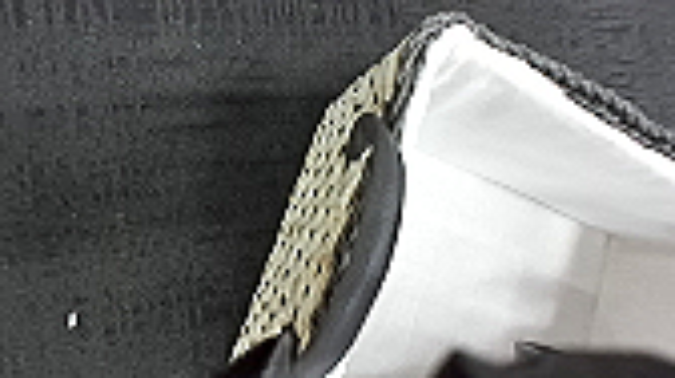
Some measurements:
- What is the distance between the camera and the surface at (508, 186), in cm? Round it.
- Estimated at 39 cm.
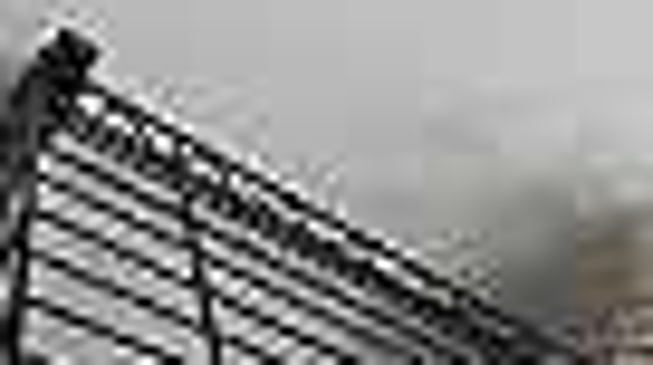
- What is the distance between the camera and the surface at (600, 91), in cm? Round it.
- Estimated at 64 cm.
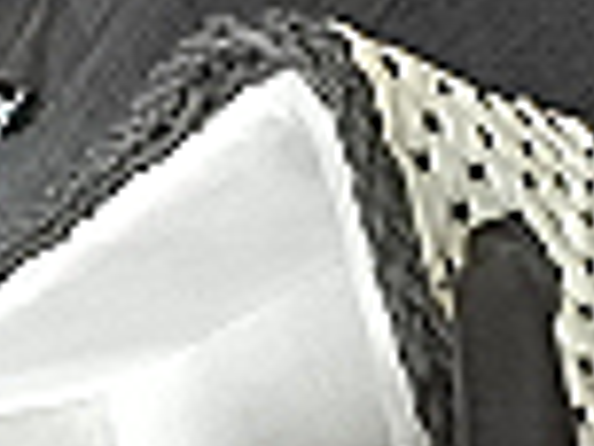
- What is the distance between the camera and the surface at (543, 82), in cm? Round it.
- Estimated at 51 cm.
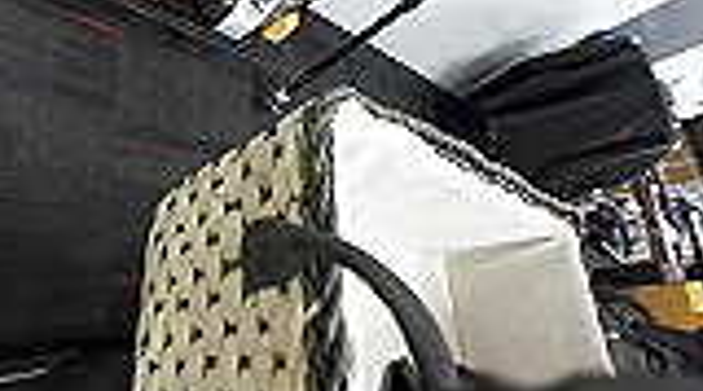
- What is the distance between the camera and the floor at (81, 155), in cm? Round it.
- Estimated at 86 cm.
